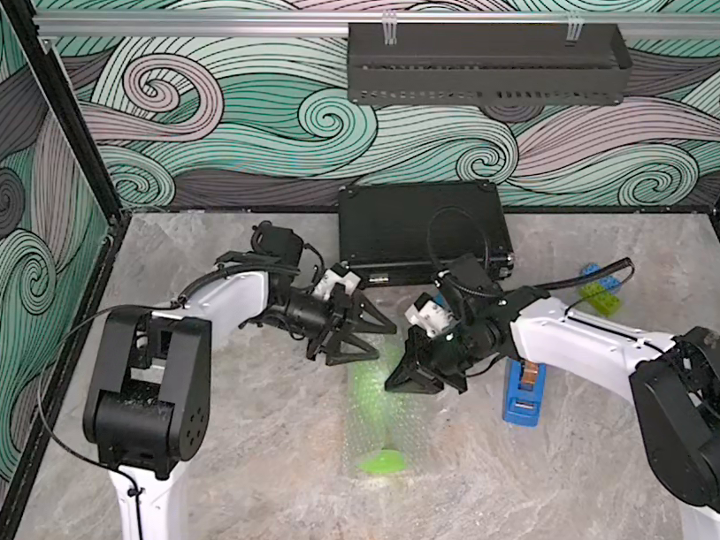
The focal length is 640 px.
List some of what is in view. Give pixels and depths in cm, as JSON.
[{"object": "black case", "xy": [425, 241], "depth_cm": 81.8}]
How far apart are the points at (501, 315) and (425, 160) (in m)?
0.551
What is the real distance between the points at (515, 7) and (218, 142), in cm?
55.7
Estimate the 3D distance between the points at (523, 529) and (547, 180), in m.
0.651
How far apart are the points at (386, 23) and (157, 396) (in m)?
0.642
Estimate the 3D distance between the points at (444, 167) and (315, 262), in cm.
41.8
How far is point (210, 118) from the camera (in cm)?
113.3
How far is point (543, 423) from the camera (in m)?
0.956
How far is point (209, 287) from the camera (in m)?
0.673
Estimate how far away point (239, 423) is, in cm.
95.2
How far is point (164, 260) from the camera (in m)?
1.165
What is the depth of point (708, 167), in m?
1.215
